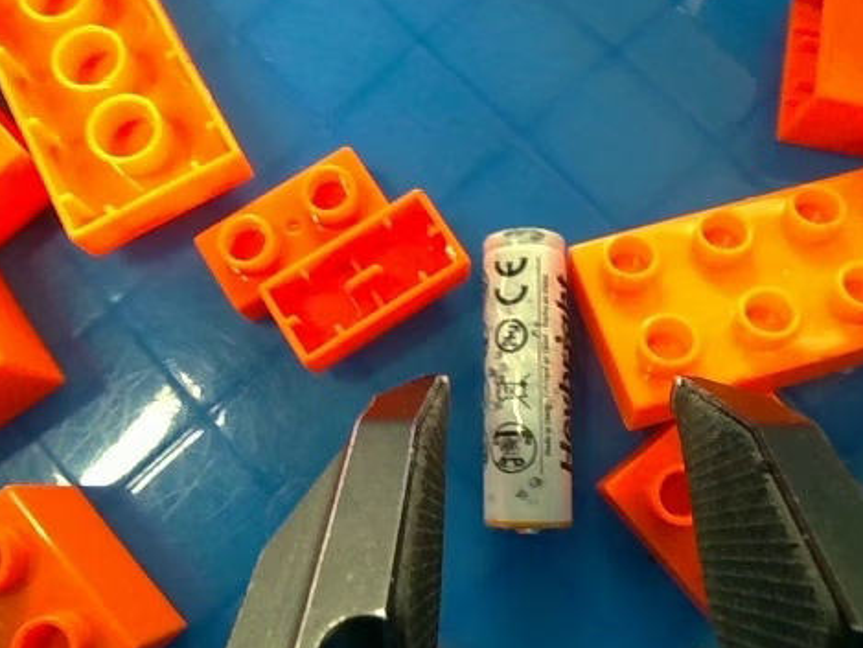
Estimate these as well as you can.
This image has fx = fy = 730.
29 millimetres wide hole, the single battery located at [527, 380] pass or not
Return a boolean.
true
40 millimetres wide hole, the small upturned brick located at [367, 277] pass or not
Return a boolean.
true
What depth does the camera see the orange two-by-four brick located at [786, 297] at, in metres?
about 0.110 metres
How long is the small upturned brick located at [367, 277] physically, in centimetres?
about 3.2 centimetres
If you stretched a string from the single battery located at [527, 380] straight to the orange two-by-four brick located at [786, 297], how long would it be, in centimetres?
about 4.1 centimetres
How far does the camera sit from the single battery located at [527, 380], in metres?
about 0.113 metres
